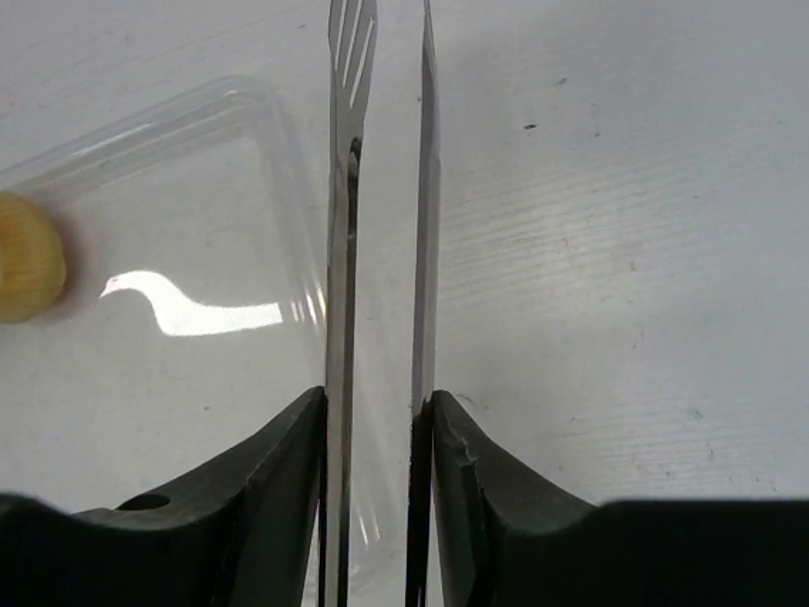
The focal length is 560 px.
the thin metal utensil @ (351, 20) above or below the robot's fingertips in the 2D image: Above.
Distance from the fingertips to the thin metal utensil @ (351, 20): 19.7 centimeters.
